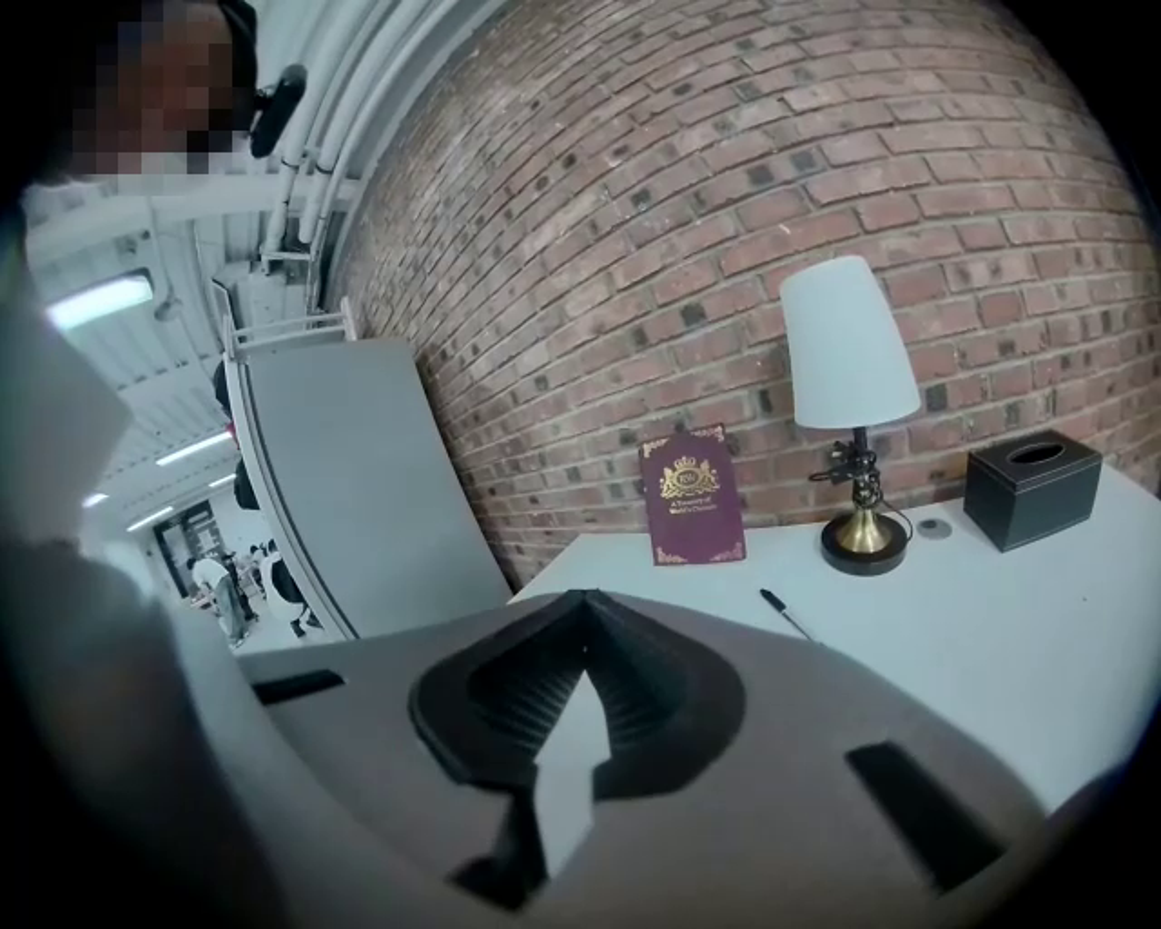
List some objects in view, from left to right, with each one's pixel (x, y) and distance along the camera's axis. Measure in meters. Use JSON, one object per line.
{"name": "grey partition panel", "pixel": [363, 478], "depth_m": 0.628}
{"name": "maroon book", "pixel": [690, 487], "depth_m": 0.438}

